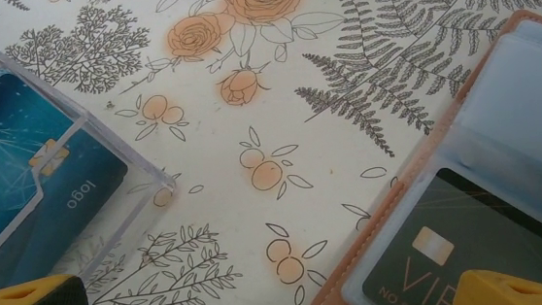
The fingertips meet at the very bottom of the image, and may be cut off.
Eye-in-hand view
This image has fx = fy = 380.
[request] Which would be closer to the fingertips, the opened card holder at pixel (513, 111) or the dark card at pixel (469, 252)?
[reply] the dark card
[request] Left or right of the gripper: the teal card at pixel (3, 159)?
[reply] left
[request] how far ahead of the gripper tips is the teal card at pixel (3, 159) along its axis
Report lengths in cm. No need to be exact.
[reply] 4 centimetres
